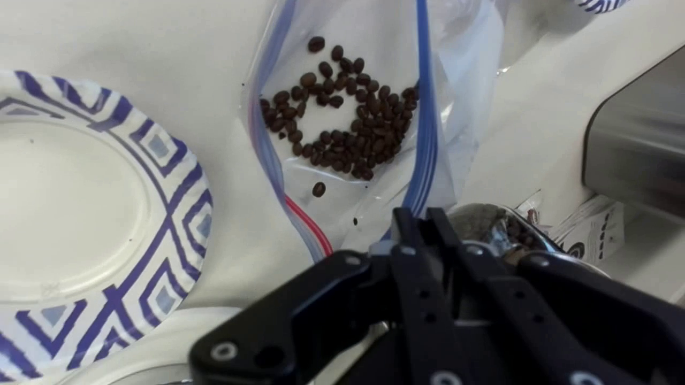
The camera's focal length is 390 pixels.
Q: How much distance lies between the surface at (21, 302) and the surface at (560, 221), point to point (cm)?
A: About 50.0cm, straight-line.
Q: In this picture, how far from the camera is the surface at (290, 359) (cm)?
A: 8.5cm or so.
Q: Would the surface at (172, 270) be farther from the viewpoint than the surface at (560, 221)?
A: no
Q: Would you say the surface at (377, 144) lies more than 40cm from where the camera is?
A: no
